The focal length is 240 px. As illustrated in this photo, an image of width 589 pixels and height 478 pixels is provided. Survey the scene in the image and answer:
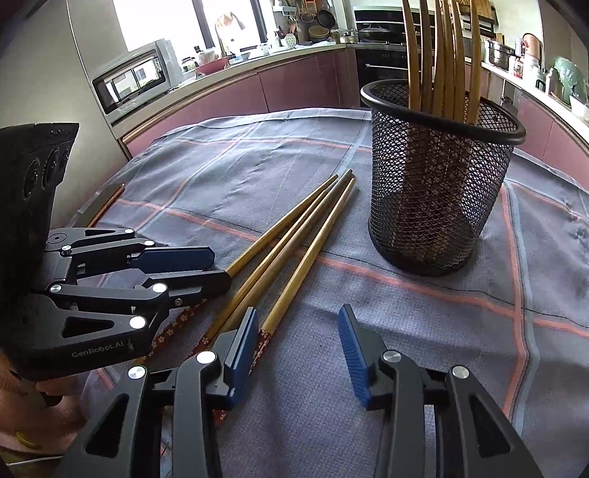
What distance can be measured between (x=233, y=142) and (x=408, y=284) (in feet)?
0.974

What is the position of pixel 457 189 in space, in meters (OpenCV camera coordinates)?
(0.072, -0.023, 0.086)

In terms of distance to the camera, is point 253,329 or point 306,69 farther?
point 306,69

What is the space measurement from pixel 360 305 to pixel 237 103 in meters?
1.038

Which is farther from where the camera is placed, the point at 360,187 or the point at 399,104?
the point at 360,187

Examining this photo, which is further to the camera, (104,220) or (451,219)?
(104,220)

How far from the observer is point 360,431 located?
0.263 ft

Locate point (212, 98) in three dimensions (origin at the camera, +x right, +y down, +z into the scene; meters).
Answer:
(-0.318, -0.557, 0.775)

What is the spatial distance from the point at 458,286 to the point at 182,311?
178 millimetres

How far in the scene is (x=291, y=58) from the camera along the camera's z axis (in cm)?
112.4

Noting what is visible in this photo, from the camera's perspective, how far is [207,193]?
0.774 ft

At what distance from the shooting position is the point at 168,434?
0.269ft

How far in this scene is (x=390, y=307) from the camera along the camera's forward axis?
0.401 ft

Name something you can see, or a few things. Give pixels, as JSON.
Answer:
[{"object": "microwave", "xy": [132, 79]}]

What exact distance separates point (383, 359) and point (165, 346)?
0.132m

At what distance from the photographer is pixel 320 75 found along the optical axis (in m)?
1.476

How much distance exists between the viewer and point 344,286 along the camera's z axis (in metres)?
0.137

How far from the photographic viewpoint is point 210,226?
199 mm
